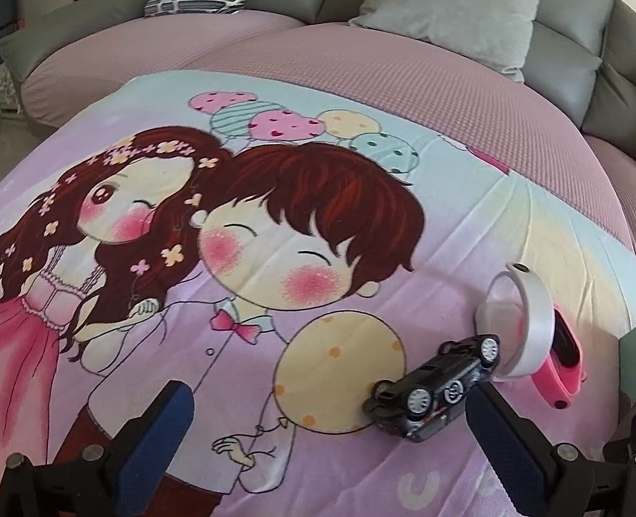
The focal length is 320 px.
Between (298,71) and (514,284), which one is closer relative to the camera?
(514,284)

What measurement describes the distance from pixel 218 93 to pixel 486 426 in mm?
343

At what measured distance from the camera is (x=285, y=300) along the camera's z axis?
0.537 feet

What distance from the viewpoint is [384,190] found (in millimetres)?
216

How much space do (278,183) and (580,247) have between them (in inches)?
10.46

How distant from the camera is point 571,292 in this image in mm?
187

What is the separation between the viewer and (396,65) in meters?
0.423

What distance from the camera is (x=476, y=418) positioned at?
3.60 inches

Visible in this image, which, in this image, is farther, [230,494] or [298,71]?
[298,71]

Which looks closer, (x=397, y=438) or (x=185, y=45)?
(x=397, y=438)

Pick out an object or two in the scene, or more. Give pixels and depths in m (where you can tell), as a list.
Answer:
- cartoon blanket [172, 298]: 0.158 m
- pink watch [563, 356]: 0.147 m
- white band [530, 325]
- black toy car [434, 390]: 0.115 m

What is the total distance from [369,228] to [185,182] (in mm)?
125

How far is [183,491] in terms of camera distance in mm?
102

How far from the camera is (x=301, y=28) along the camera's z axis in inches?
21.57

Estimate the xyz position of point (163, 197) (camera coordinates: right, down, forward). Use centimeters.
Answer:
(-10.1, -4.2, 19.2)

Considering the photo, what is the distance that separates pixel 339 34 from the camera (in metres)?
0.513

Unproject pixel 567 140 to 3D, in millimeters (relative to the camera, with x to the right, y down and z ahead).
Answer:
(419, -216, 399)

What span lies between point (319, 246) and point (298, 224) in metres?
0.019
